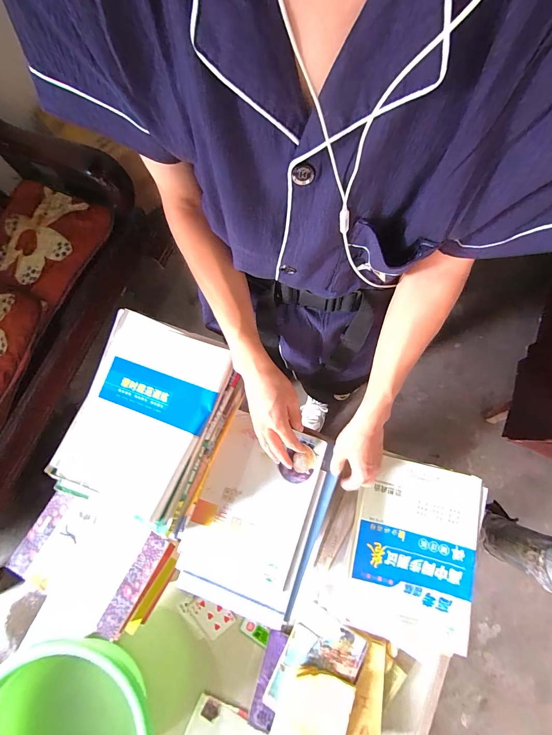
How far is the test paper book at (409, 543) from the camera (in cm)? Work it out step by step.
Edge pixels: (470, 475), (449, 655)
Actual size: about 33.0 cm
Apparent size = sqrt((470 - 449)^2 + (655 - 475)^2) = 181 px
Focal length: about 300 px
Depth = focal length * actual size / apparent size = 300 * 33.0 / 181 = 54.7 cm
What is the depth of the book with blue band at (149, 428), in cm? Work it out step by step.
Edge pixels: (181, 330), (102, 499)
Actual size: about 30.4 cm
Apparent size = sqrt((181 - 102)^2 + (499 - 330)^2) = 187 px
Depth = focal length * actual size / apparent size = 300 * 30.4 / 187 = 48.8 cm
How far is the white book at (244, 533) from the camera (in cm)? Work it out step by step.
Edge pixels: (306, 433), (240, 616)
Actual size: about 33.4 cm
Apparent size = sqrt((306 - 240)^2 + (616 - 433)^2) = 195 px
Depth = focal length * actual size / apparent size = 300 * 33.4 / 195 = 51.4 cm
